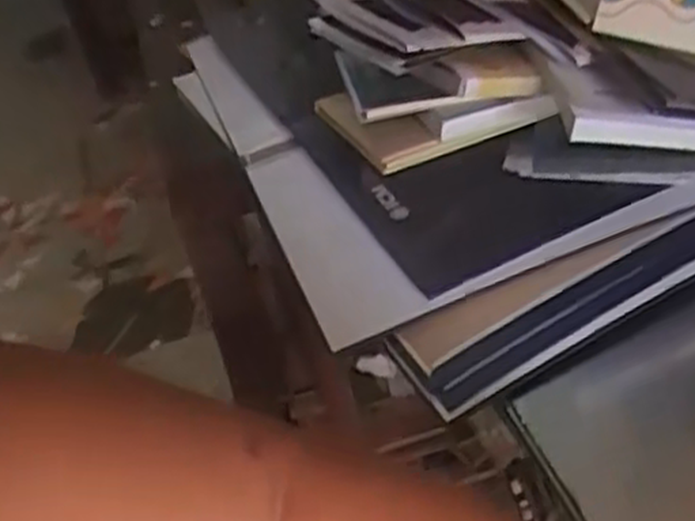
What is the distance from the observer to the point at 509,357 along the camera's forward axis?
1.645 feet

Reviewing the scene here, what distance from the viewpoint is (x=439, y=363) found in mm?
507

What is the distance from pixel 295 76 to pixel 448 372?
12.23 inches

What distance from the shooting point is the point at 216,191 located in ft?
2.90

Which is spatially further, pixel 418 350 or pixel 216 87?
pixel 216 87

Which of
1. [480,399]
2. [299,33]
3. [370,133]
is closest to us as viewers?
[480,399]

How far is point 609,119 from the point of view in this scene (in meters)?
0.47

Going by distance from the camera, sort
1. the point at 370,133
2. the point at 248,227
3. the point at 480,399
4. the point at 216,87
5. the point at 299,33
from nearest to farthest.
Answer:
the point at 480,399, the point at 370,133, the point at 299,33, the point at 216,87, the point at 248,227

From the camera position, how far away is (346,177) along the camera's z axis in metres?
0.61

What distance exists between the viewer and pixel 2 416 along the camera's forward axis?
23.1 centimetres

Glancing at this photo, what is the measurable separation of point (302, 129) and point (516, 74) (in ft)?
0.62

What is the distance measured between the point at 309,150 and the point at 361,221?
8.5cm

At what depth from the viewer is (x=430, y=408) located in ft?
1.64

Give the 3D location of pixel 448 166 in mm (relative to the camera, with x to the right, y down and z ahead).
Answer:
(63, -59, 572)

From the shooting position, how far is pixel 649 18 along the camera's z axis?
47.3cm

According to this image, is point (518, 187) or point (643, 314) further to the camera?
point (518, 187)

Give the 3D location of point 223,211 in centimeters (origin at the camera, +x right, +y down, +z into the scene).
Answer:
(-12.1, -4.9, 92.1)

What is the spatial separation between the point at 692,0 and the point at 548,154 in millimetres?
121

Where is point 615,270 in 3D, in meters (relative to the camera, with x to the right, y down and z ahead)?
(0.157, 0.006, 0.524)

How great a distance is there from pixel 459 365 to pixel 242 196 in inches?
16.69

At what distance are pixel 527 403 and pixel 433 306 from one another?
78 mm

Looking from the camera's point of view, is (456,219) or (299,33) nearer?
(456,219)

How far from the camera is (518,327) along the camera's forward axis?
1.678 ft
